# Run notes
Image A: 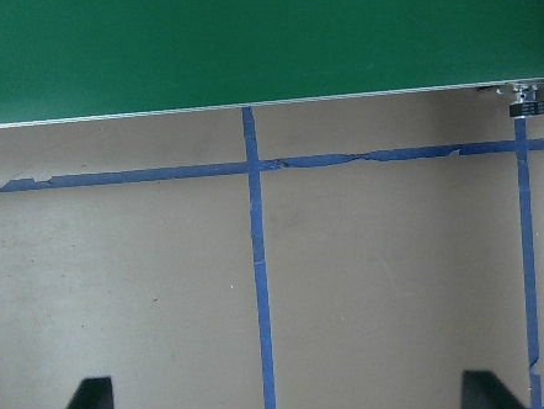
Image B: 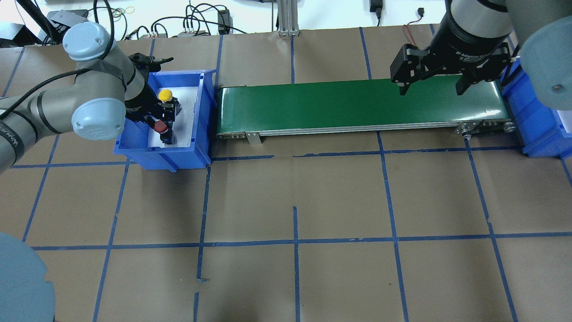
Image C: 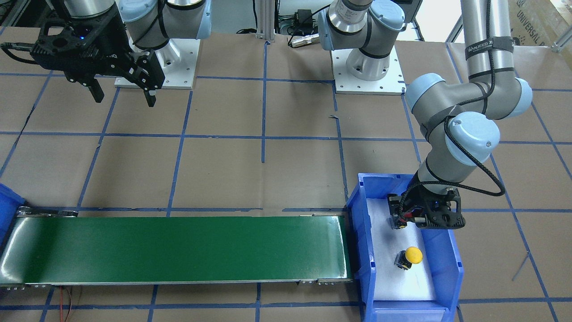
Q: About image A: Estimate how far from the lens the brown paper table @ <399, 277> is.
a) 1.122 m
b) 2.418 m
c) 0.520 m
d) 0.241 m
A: c
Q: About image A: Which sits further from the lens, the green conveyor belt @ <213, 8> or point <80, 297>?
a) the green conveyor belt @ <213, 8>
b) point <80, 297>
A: b
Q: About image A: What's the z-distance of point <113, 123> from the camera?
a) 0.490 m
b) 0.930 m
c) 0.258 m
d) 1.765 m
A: a
